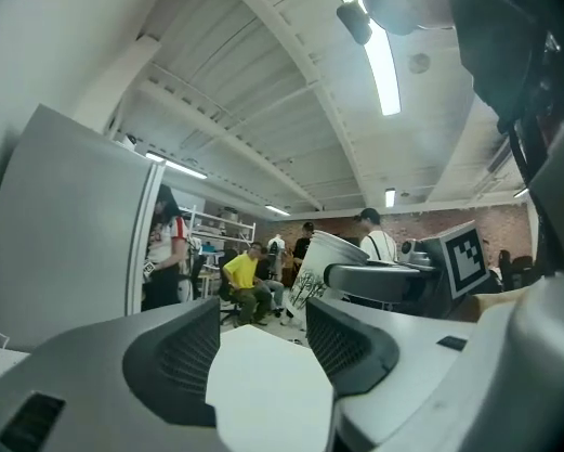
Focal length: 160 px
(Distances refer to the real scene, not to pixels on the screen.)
distance from the point at column 365, row 175 to the point at column 297, row 76:
2.60 metres
the point at column 274, row 308 or the point at column 297, row 76 farther away:
the point at column 274, row 308
camera-nearest of the point at column 357, row 167 and the point at column 365, row 175:
the point at column 357, row 167
viewer distance to the point at column 133, row 141:
0.56 metres
further back: the point at column 140, row 102 or the point at column 142, row 160:
the point at column 140, row 102
